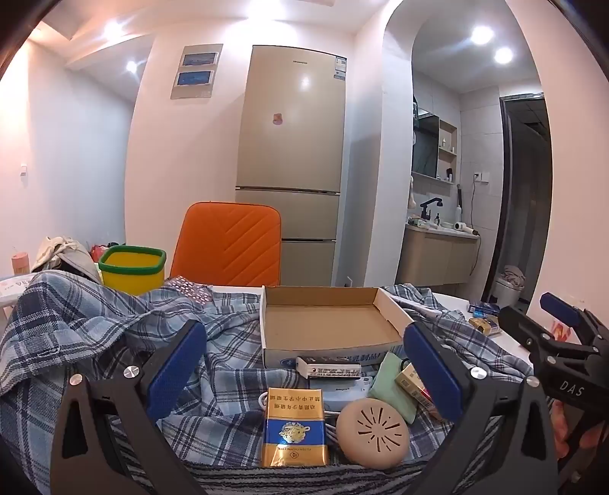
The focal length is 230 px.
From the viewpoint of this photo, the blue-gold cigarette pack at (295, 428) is 0.161 m away.
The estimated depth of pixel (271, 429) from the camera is 0.158 m.
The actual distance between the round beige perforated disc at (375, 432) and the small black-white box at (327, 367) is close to 0.089 m.
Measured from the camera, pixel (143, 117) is 1.194 m away.
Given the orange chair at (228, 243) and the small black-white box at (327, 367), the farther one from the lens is the orange chair.
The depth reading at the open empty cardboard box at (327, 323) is 0.396 m.
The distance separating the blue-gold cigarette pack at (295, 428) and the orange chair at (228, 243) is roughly 0.609 m.
